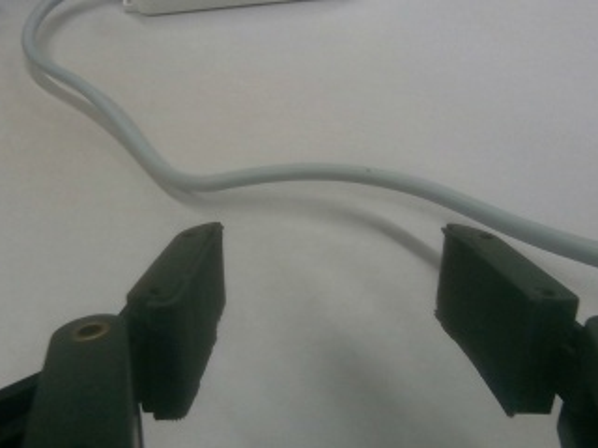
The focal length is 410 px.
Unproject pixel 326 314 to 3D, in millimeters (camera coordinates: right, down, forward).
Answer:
(10, 34, 151)

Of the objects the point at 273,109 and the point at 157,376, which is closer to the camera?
the point at 157,376

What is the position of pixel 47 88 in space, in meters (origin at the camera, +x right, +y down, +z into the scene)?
(-0.146, -0.079, 0.233)

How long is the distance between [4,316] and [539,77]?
0.29 metres

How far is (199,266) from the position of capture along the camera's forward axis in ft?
0.26

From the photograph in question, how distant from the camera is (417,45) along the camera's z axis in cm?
26.2

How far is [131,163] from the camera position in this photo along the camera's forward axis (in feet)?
0.64

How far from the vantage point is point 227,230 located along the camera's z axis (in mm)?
173

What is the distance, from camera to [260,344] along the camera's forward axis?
0.471ft

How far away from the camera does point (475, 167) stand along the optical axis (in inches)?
7.71

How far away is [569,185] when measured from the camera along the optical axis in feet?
0.62

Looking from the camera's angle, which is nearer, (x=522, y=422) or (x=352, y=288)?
(x=522, y=422)

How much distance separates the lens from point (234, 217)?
177 mm

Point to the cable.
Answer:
(341, 174)

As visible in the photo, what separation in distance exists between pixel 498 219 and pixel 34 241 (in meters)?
0.20

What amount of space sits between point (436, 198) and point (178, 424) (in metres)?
0.14

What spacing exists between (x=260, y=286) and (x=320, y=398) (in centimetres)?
4.6

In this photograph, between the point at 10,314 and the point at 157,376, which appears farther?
the point at 10,314
